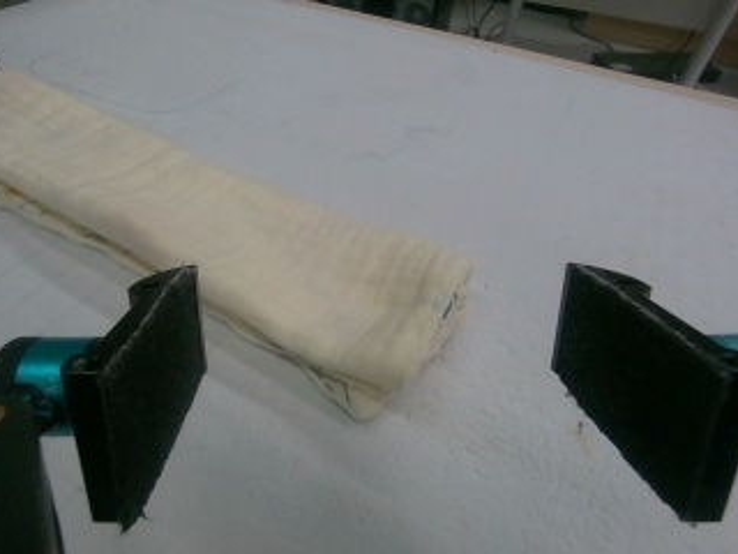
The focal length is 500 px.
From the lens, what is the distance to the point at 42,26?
1.268 ft

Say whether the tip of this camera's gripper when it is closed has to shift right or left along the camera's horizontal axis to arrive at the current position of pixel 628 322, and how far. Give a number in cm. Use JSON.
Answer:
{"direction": "right", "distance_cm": 4.3}

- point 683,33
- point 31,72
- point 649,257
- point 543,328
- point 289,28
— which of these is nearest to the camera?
point 543,328

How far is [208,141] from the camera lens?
0.280m

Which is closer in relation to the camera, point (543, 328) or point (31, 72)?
point (543, 328)

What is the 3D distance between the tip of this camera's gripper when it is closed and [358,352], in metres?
0.049

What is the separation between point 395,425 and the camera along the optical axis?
166 mm

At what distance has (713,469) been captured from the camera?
72 millimetres

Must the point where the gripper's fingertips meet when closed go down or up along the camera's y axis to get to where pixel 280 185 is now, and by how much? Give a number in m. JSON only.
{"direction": "up", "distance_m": 0.053}

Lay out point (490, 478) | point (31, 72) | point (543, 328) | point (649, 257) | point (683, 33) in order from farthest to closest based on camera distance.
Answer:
point (683, 33), point (31, 72), point (649, 257), point (543, 328), point (490, 478)

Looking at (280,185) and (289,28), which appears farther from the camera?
(289,28)

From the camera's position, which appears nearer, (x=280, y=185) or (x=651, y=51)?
(x=280, y=185)

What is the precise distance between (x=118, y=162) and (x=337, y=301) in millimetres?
130

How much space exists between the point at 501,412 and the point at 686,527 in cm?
5.8

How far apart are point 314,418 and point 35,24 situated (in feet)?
1.396

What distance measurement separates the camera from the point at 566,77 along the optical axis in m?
0.380

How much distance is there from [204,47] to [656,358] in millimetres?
390

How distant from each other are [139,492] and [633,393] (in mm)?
79

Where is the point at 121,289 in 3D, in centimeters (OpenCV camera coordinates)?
(-10.1, 0.5, 19.6)

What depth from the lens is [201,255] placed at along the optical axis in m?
0.185

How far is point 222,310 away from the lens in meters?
0.180

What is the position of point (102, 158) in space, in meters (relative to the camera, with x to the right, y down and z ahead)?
(-0.127, -0.057, 0.228)

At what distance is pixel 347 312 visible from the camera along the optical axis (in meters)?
0.177

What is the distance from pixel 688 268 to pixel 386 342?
0.159 m

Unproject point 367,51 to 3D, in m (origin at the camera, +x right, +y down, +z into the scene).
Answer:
(-0.002, -0.175, 0.390)

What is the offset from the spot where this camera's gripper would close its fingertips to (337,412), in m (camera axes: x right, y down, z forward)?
(-0.010, 0.039, 0.055)

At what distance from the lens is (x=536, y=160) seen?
293 millimetres
